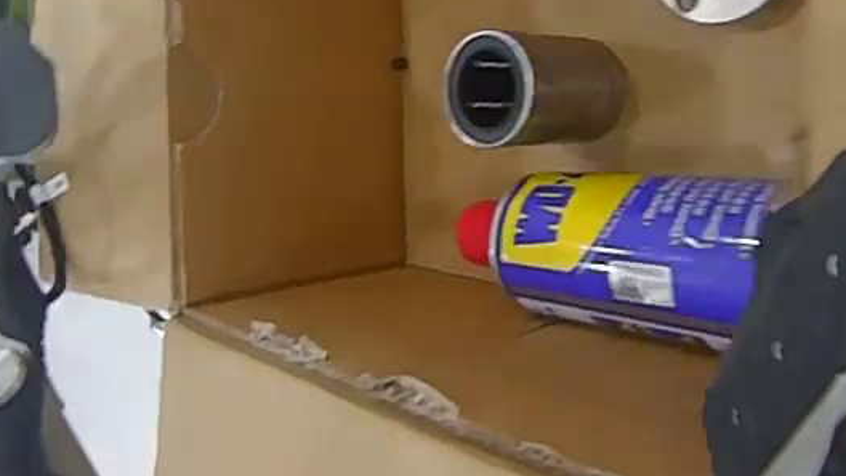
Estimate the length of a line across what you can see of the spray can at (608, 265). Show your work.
Real size ≈ 6.2 cm
Edge pixels: (598, 325), (626, 174)
Size in pixels = √((626 - 598)² + (325 - 174)²) = 154 px
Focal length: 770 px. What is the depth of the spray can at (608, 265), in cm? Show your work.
Depth = focal length · real size / size in pixels = 770 · 6.2 / 154 = 31.0 cm
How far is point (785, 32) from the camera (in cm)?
30.4
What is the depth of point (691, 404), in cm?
24.3
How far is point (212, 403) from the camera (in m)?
0.346
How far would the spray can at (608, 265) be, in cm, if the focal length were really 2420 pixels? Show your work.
Depth = focal length · real size / size in pixels = 2420 · 6.2 / 154 = 97.4 cm
